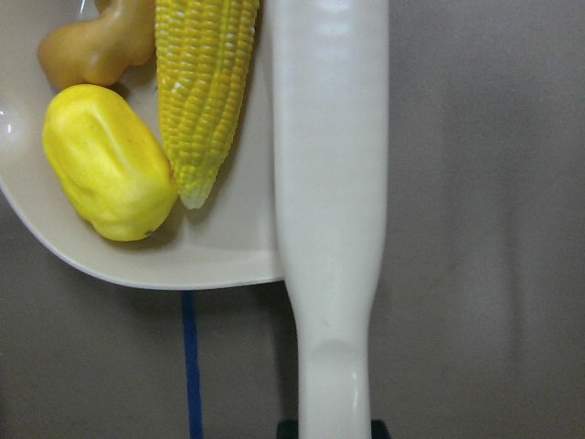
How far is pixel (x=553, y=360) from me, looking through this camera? ~24.0 cm
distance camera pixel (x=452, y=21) ~23.9 cm
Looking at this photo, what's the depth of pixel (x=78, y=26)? ~23.9 cm
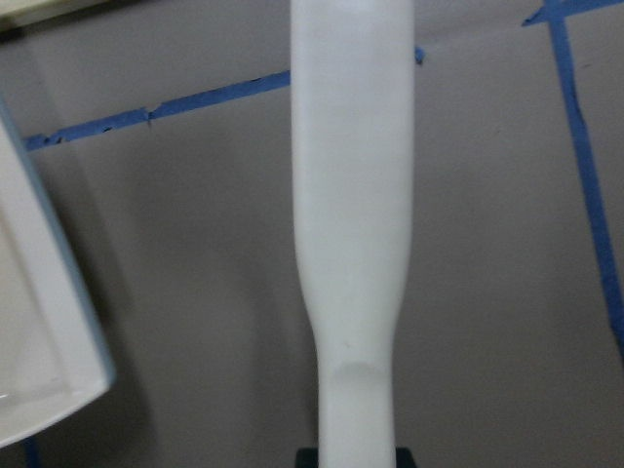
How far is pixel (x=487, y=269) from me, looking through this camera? ~28.4 cm
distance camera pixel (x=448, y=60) ~28.8 cm
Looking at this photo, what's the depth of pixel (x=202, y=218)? ~30.9 cm
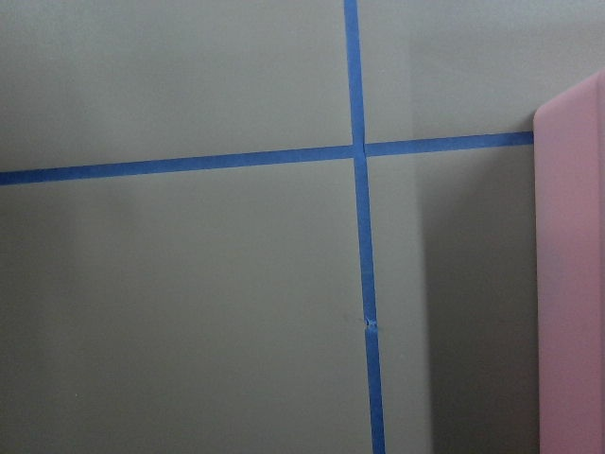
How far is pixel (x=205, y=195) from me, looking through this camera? ~33.5 cm
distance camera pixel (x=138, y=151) ~33.3 cm
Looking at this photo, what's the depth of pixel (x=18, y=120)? ~33.3 cm
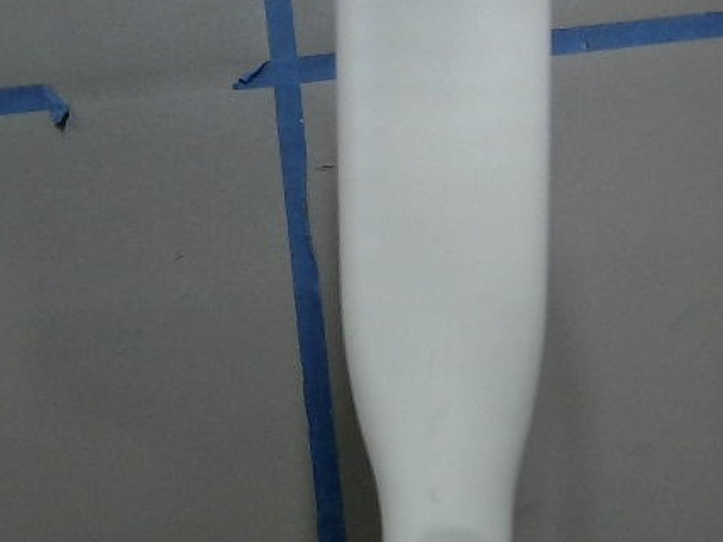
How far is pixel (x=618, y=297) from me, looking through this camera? ~29.2 cm
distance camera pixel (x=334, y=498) ~28.4 cm
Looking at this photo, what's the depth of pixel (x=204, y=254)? ~29.3 cm
